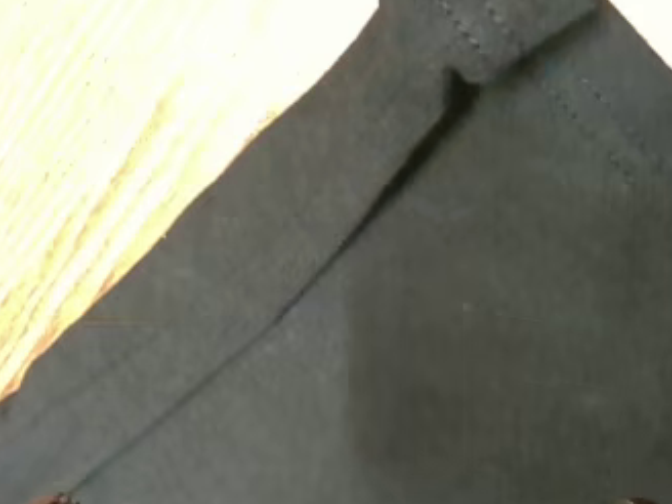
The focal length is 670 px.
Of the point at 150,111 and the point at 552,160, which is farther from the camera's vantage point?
the point at 150,111

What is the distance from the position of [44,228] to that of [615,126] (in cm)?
16.9

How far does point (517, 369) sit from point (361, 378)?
4.0 cm

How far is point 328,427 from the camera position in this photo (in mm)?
179

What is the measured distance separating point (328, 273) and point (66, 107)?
0.316ft

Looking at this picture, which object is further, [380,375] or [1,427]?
[1,427]

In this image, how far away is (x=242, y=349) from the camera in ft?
0.61

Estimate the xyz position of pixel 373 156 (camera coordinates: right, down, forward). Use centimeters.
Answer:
(0.9, -2.2, 15.9)

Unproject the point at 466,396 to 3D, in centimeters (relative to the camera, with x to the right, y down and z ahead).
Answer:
(3.2, 3.5, 16.1)

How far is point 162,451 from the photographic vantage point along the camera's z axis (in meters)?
0.20

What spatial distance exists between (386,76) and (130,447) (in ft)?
0.46

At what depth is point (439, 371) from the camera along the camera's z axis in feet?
0.53

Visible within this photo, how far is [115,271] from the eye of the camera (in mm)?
203

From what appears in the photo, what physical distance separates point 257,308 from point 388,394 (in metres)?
0.04

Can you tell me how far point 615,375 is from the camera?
145 millimetres

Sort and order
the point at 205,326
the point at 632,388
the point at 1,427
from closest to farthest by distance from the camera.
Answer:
the point at 632,388, the point at 205,326, the point at 1,427

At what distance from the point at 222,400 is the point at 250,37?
10.0 cm

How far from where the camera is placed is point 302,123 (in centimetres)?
16.6

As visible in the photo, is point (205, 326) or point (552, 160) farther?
point (205, 326)

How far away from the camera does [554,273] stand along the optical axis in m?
0.15

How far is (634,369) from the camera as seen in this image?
14.3cm

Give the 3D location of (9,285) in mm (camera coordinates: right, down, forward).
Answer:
(-110, 11, 223)

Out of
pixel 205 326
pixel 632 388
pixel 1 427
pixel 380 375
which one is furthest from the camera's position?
pixel 1 427
